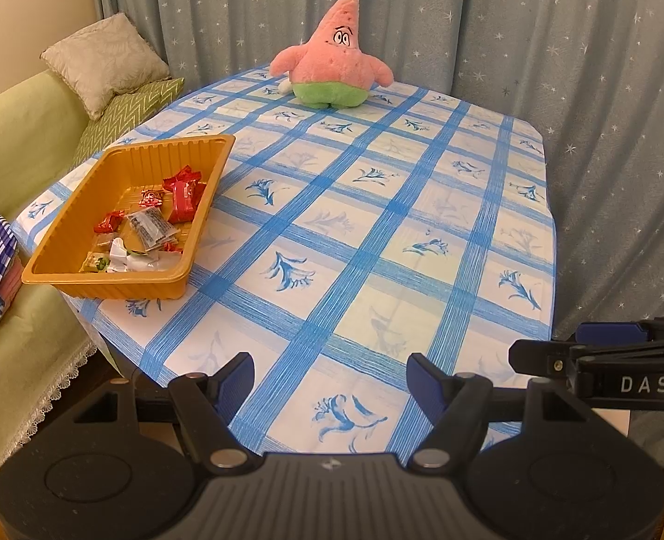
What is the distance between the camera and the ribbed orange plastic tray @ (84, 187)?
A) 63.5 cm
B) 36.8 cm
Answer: B
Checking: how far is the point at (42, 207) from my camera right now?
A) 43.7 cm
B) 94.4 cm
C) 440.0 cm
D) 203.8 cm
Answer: A
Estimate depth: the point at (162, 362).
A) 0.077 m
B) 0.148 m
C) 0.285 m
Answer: C
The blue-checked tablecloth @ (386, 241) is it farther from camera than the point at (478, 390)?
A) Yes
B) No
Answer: A
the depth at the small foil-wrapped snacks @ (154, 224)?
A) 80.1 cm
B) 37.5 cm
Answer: B
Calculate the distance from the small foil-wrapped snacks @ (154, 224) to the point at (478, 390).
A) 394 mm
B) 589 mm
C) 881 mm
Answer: A
